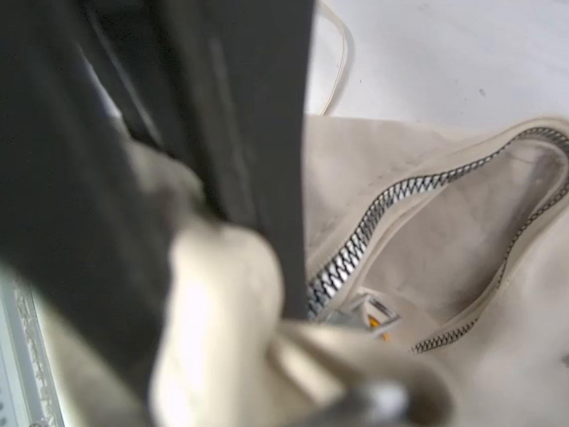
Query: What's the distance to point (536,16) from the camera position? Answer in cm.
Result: approx. 31.1 cm
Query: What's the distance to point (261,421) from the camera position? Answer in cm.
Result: approx. 5.7 cm
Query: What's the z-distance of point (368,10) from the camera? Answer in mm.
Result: approx. 351 mm
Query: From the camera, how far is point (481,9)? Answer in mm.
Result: approx. 326 mm
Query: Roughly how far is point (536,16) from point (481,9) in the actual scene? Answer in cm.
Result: approx. 5.6 cm
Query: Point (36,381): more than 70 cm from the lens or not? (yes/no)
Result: no
